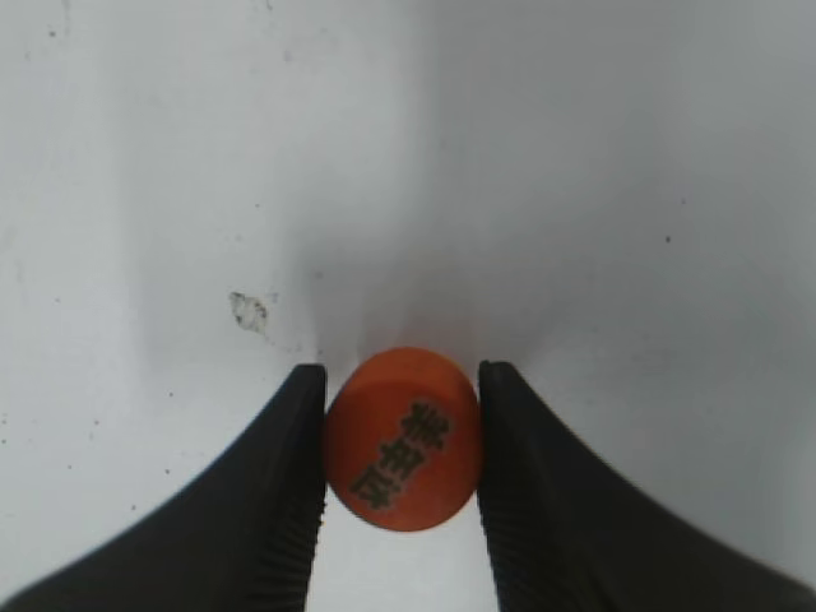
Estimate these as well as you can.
Am I right that the orange cap @ x=403, y=423 is wider than 6 cm? Reply YES or NO.
=> NO.
How far into the scene is the orange cap @ x=403, y=423, counting from the camera?
=> ~10.3 cm.
